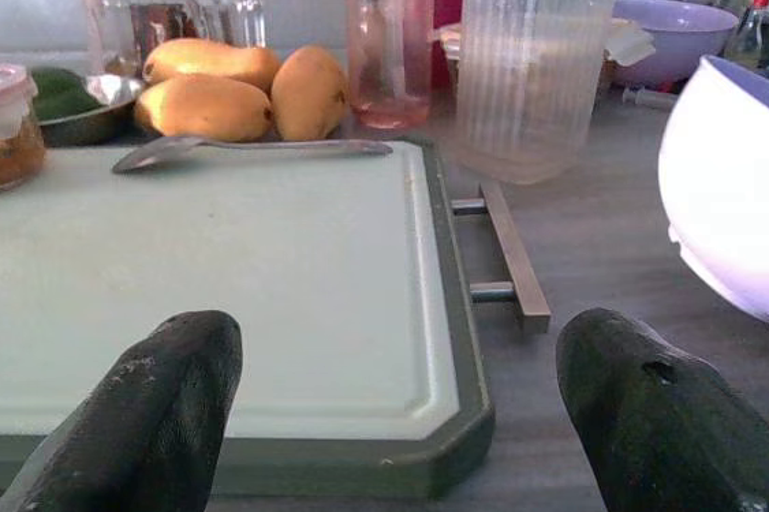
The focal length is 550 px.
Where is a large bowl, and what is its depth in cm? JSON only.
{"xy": [730, 146], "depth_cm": 18.5}
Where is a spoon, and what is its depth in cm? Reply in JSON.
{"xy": [164, 148], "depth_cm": 35.9}
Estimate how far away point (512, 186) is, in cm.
35.7
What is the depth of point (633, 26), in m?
0.449
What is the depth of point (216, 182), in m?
0.335
